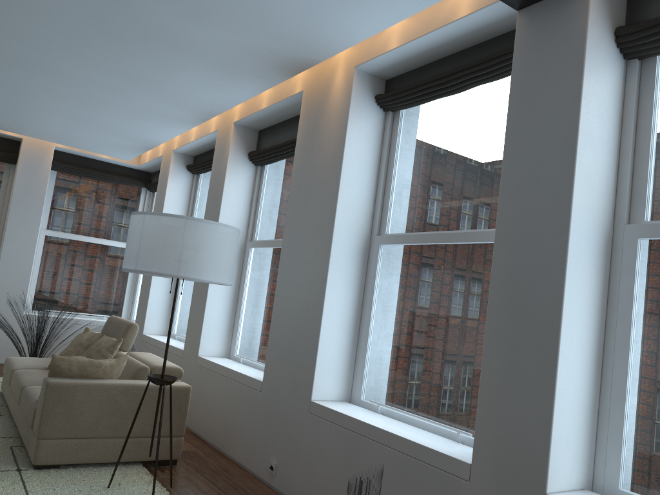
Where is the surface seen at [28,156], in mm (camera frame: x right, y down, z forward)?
(-4073, -1230, 7709)

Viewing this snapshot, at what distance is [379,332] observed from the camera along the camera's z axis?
152 inches

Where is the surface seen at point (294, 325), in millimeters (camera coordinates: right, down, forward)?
(-253, 564, 4118)

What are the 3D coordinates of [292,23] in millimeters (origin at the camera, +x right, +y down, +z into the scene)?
(-232, -1378, 3516)

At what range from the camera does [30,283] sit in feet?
26.2

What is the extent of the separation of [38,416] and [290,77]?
296cm

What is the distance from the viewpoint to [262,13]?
11.3ft

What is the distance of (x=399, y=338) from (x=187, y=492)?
1.70m

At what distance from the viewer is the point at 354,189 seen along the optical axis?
13.2 feet

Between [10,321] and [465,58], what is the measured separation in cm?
683

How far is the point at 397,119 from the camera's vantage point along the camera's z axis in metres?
4.12

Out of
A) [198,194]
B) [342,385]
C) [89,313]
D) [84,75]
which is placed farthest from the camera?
[89,313]

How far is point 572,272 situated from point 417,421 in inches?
57.2

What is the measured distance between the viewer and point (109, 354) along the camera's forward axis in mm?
4715

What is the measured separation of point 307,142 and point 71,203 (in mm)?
5319

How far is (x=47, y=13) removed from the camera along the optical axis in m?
3.83

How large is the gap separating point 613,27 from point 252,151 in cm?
380

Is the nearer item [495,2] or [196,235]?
[495,2]

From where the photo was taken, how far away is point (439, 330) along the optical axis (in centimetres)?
340

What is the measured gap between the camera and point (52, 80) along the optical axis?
16.9 ft

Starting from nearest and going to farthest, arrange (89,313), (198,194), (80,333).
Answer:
1. (80,333)
2. (198,194)
3. (89,313)

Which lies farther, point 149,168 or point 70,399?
point 149,168

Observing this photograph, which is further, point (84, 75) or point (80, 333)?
point (80, 333)
